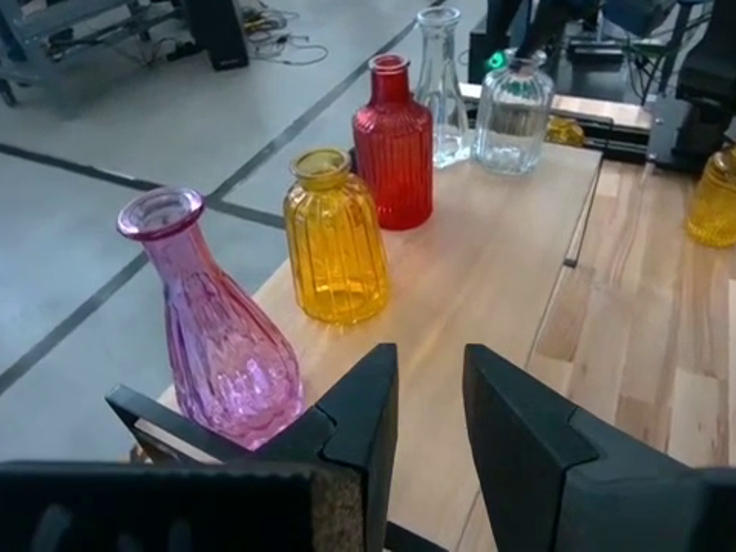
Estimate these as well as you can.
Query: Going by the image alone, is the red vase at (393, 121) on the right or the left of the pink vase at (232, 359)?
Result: right
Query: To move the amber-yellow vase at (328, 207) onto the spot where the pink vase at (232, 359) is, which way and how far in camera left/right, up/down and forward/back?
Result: 4.1 centimeters left, then 8.0 centimeters down, then 4.5 centimeters back
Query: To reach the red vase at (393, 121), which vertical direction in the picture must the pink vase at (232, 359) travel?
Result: up
